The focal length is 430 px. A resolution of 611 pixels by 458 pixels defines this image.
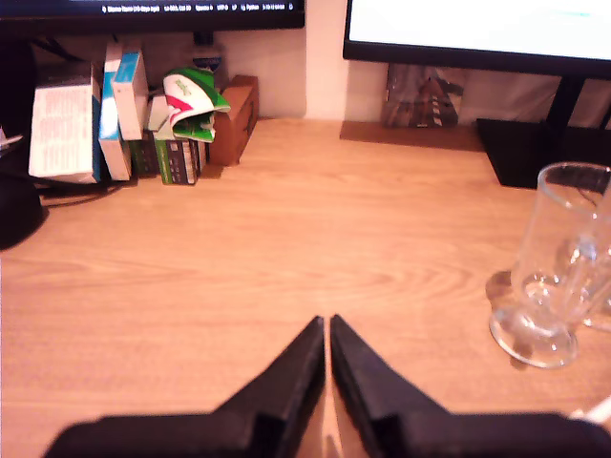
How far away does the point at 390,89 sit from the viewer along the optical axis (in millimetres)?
564

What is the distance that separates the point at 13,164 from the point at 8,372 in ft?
0.728

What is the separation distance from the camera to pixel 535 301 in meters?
0.258

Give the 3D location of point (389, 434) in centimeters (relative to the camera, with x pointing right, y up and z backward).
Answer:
(1.1, -2.8, -6.3)

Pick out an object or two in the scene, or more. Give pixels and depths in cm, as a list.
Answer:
- mug [554, 287]: 24.4 cm

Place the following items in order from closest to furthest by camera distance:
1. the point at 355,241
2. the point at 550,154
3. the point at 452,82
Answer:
the point at 355,241
the point at 550,154
the point at 452,82

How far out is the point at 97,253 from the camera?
0.338 meters

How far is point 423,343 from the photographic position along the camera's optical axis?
0.926 ft

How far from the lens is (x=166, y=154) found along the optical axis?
0.409 meters

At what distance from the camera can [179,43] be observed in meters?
0.537

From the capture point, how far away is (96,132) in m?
0.408

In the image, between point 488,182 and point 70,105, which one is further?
point 488,182

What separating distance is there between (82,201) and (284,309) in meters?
0.230

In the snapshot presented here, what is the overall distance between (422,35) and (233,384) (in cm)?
36.6

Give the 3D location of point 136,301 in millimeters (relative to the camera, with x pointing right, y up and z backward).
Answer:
(-124, -44, -300)

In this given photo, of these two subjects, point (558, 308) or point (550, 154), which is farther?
point (550, 154)

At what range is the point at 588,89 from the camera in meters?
0.569

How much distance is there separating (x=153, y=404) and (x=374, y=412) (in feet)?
0.649
